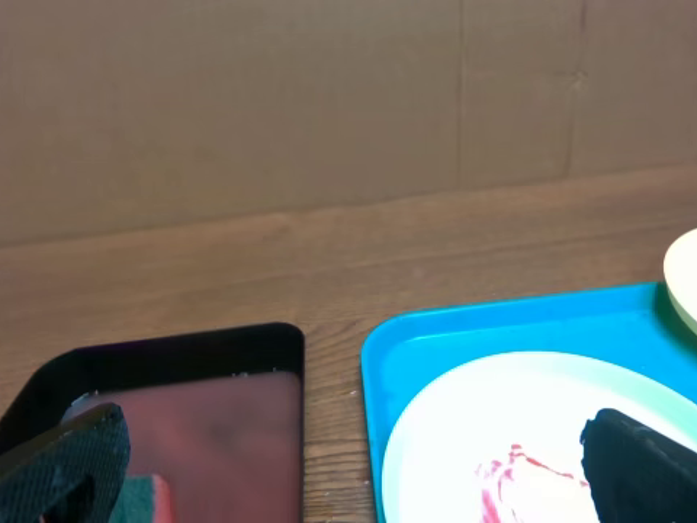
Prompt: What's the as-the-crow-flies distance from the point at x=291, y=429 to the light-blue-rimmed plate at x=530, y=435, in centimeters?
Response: Somewhere around 14.9 centimeters.

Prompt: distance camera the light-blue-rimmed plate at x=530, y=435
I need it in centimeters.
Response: 27.9 centimeters.

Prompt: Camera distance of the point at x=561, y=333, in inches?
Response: 13.9 inches.

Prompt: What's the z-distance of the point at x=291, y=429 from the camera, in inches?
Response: Depth: 12.0 inches.

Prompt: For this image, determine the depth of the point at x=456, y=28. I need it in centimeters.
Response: About 52.3 centimeters from the camera.

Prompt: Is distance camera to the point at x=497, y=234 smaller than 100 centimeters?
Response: Yes.

